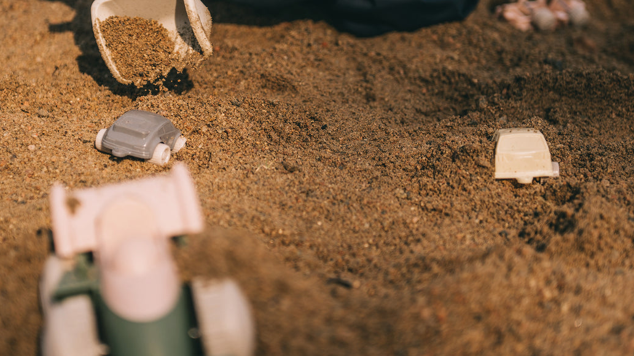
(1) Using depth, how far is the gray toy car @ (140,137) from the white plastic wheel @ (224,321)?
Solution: Approx. 22.8 cm.
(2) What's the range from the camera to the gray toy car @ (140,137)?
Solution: Approx. 62.1 cm.
